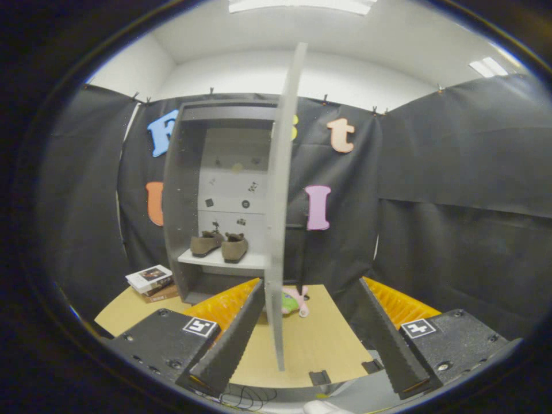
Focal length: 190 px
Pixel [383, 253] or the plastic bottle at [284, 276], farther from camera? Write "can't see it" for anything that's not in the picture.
can't see it
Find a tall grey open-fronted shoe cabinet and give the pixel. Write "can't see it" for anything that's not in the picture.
[184, 190]
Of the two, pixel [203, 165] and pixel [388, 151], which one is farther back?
Pixel [388, 151], by depth.
